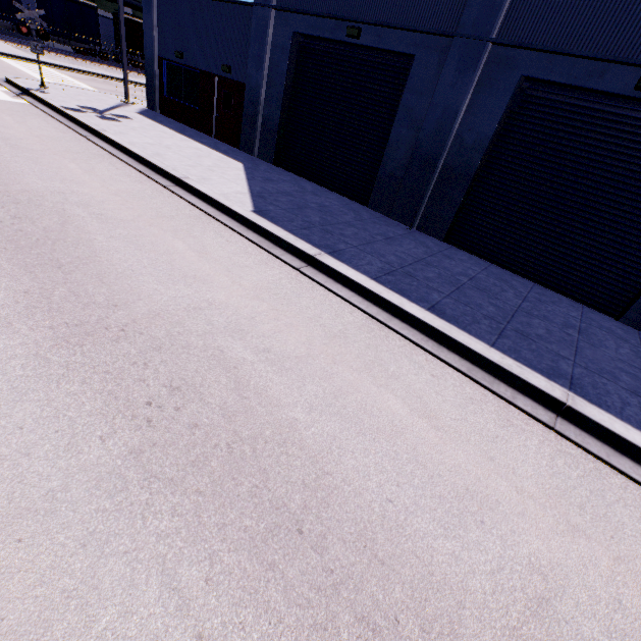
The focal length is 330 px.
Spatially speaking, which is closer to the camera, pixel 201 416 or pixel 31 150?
pixel 201 416

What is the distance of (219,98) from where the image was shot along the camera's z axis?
48.6 feet

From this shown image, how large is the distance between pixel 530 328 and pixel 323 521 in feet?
19.1

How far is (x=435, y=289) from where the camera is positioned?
276 inches

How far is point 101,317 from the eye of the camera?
13.9 ft

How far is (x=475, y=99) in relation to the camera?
28.8 feet

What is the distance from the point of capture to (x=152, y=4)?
1525 centimetres

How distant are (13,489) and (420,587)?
3.26 m

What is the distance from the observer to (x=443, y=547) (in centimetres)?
292

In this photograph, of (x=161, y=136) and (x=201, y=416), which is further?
(x=161, y=136)

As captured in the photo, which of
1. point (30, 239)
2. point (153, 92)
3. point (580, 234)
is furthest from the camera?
point (153, 92)

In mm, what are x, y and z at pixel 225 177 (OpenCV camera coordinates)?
(-2968, -4470, 10237)

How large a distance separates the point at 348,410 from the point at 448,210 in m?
8.40

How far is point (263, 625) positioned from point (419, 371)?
11.7 ft

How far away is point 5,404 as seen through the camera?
3028 mm

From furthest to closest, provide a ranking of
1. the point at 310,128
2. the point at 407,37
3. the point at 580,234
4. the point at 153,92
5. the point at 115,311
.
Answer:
the point at 153,92 → the point at 310,128 → the point at 407,37 → the point at 580,234 → the point at 115,311

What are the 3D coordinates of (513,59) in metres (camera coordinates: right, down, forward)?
(4.79, -6.48, 8.07)

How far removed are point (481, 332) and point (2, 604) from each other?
6.42 m

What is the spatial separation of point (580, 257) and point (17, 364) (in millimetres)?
11587

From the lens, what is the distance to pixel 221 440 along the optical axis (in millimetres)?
3247

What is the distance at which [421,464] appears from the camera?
3592mm

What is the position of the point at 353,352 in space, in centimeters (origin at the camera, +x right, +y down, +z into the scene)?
(50, 48, 495)
